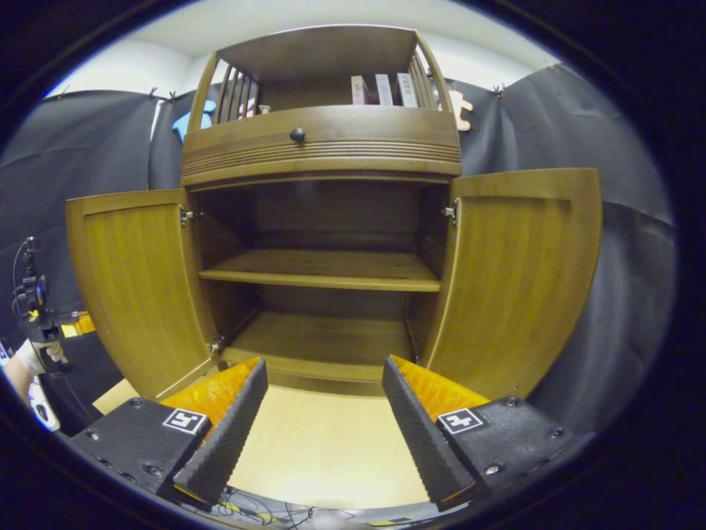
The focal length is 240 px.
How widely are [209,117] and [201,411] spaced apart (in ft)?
4.136

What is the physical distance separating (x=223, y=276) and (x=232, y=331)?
11.88 inches

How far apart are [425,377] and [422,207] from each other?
626 millimetres

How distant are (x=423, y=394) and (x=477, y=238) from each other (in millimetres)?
289

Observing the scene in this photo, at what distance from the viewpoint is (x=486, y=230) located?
0.291 metres

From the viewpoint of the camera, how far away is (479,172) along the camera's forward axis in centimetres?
89.3

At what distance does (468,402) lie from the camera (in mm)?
85

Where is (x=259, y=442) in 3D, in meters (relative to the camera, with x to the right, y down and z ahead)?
(-0.191, 0.454, 0.353)

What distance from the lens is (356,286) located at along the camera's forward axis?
0.454m

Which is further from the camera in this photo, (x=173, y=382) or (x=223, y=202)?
(x=223, y=202)

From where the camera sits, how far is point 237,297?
2.261 ft

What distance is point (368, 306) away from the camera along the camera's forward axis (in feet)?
2.830

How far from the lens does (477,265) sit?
32.1 cm

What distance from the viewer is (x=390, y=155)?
368mm

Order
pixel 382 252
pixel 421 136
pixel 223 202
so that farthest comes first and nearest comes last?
pixel 382 252, pixel 223 202, pixel 421 136

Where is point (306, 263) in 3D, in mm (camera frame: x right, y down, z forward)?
(-114, -3, 570)

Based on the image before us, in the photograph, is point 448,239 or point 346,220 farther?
point 346,220

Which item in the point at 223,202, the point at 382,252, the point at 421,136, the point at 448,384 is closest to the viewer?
the point at 448,384

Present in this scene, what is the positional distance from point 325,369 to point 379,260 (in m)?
0.357

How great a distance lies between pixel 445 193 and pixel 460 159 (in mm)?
86

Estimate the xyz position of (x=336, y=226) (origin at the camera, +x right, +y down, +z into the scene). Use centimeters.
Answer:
(-5.4, -14.8, 78.5)

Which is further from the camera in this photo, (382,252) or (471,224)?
(382,252)

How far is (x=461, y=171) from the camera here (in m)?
0.360
